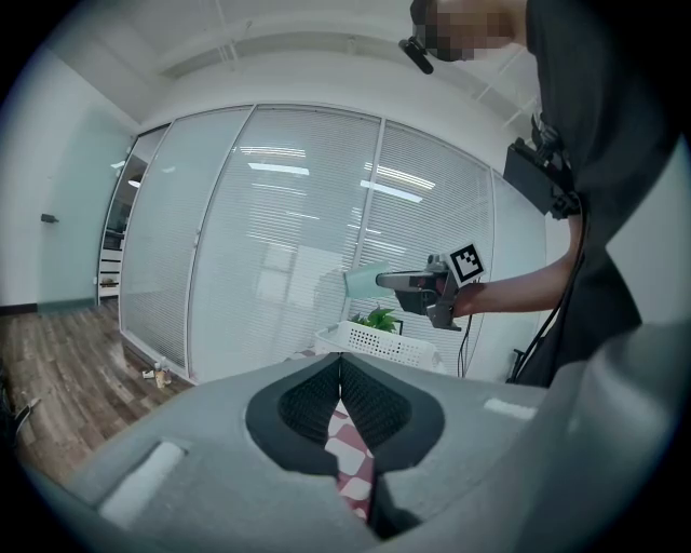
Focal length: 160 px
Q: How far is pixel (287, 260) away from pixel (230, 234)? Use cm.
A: Roughly 44.6 cm.
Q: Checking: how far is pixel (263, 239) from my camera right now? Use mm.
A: It's roughly 960 mm from the lens.
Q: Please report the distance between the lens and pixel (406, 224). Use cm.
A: Estimated at 101.3 cm.
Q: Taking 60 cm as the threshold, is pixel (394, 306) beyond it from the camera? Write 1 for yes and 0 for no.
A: 1
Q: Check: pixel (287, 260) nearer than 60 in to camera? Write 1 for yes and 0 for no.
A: 1
